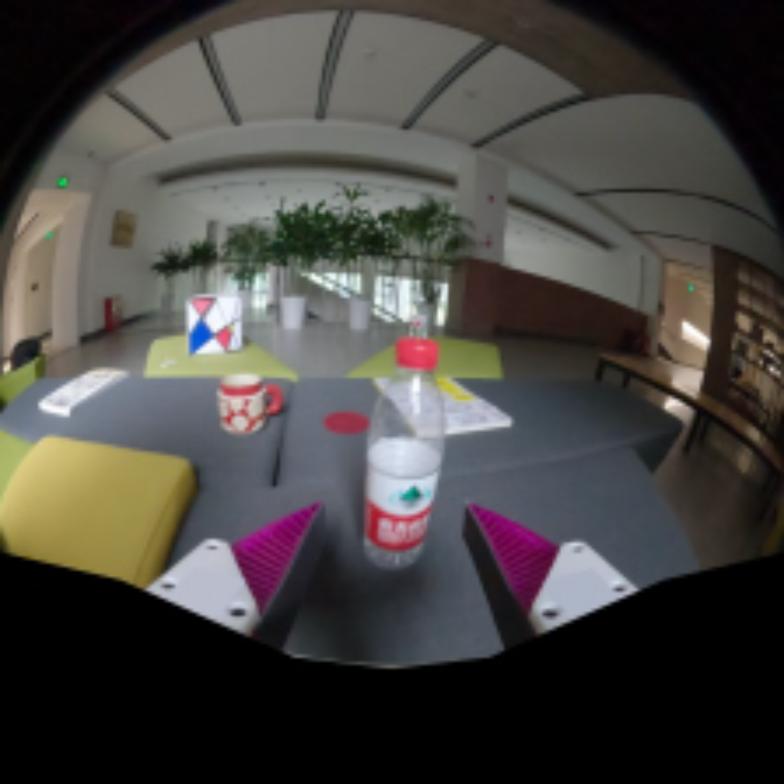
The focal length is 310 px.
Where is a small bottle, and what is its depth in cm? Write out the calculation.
Location: (407, 425)
Endpoints: (368, 450), (438, 455)
Span in the image = sqrt((438 - 368)**2 + (455 - 450)**2) = 70 px
Actual span ~ 5.7 cm
Distance from the camera = focal length * actual span / span in the image = 310 * 5.7 / 70 = 25.2 cm
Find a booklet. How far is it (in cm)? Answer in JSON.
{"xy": [467, 411], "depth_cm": 68.3}
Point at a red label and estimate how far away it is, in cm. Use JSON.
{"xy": [386, 530], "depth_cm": 26.0}
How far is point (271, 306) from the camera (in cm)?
547.2
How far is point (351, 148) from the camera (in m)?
3.834
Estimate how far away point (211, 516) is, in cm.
30.9
